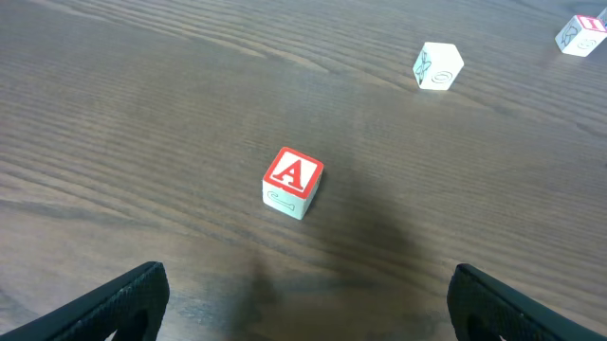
Operator: From the tips of the fingers, how far forward along the approach axis is the pale cube at 582,33? Give it in cm. Return JSON.
Robot: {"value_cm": 29.5}
Operator: quick one: wrist camera frame, up or down for the fingers to point at the pale cube at 582,33
Return JSON.
Robot: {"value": "up"}
Operator: Tell me if the pale cube at 582,33 is further right than the fingers. Return JSON.
Robot: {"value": true}
